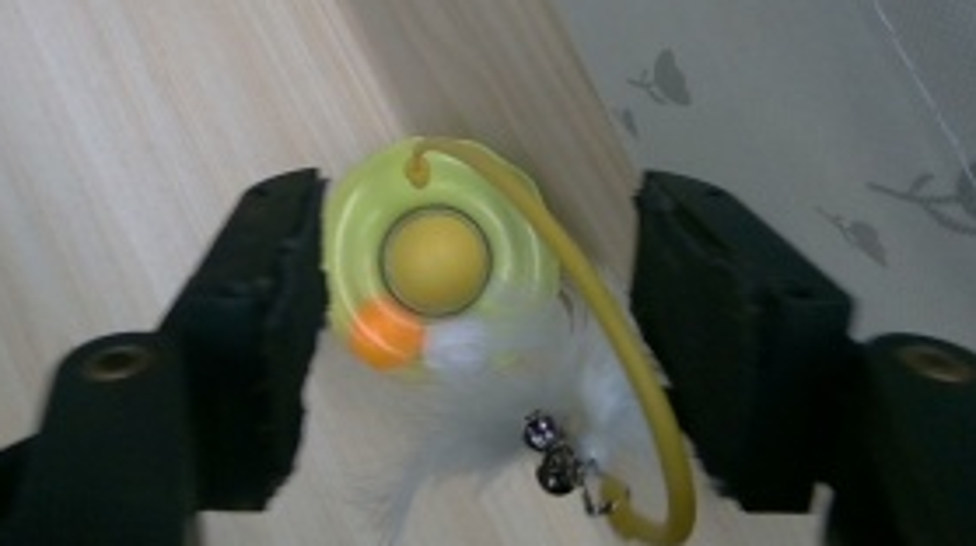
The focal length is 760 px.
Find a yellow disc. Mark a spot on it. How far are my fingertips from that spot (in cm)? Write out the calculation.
Where the fingertips would meet: pixel (474, 240), depth ≈ 11.2 cm
Yellow disc: pixel (435, 257), depth ≈ 25.2 cm
Ahead = object depth - fingertip depth = 25.2 - 11.2 = 14.0 cm
Right of the fingertips ≈ -0.2 cm
Down from the fingertips ≈ 1.6 cm
Straight-line distance = √(ahead² + right² + down²) = √(14.0² + (-0.2)² + 1.6²) = 14.1 cm
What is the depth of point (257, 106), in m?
0.316
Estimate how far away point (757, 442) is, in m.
0.075
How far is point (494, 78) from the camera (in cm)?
31.6
